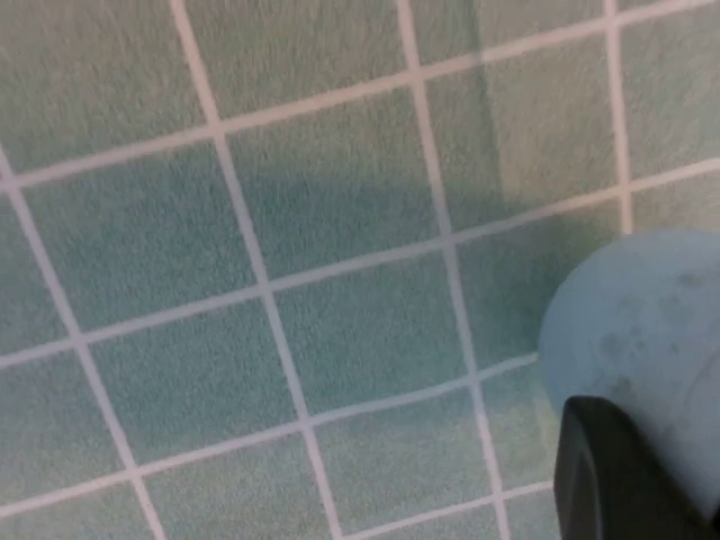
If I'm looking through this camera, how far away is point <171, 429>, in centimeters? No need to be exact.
Around 20 cm.
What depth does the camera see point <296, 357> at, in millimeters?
Roughly 202 mm from the viewpoint.
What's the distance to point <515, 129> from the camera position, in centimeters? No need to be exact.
The depth is 19 cm.
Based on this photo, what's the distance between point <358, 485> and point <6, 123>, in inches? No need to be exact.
The distance is about 6 in.
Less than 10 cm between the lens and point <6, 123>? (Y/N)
N
